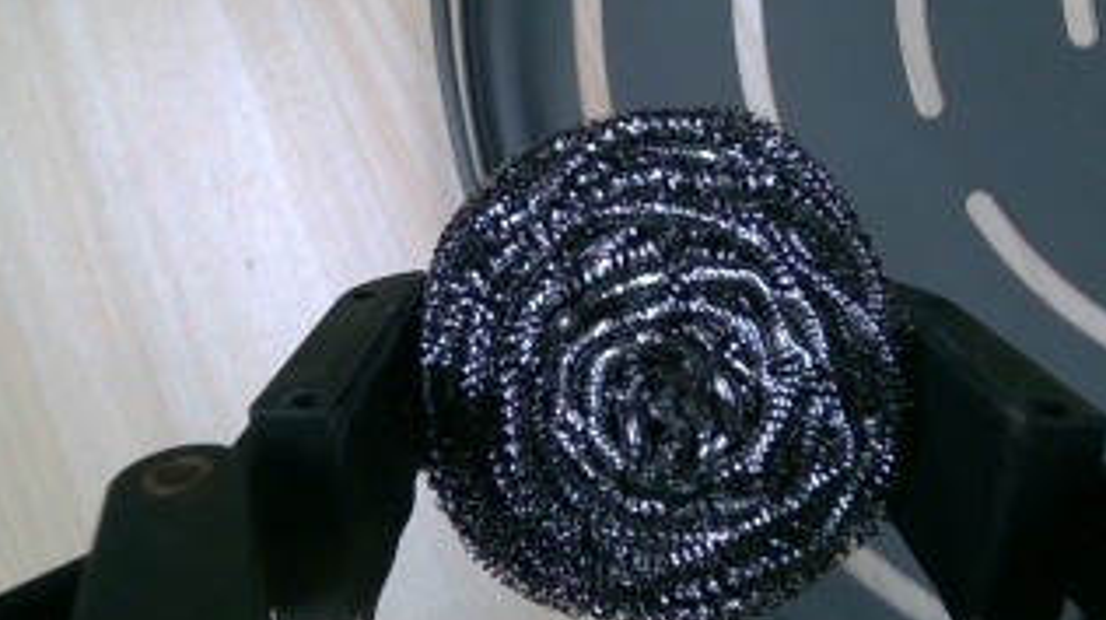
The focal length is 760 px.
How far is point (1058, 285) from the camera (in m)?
0.18
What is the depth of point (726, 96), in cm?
19.0
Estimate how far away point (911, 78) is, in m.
0.19
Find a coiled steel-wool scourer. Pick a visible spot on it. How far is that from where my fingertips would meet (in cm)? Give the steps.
Where the fingertips would meet: at (622, 313), depth ≈ 11.2 cm
Coiled steel-wool scourer: at (663, 341), depth ≈ 6.8 cm
Forward = object depth - fingertip depth = 6.8 - 11.2 = -4.4 cm
Right of the fingertips ≈ 0.0 cm
Down from the fingertips ≈ 0.0 cm
Total distance = sqrt(forward^2 + right^2 + down^2) = sqrt((-4.4)^2 + 0.0^2 + 0.0^2) = 4.4 cm
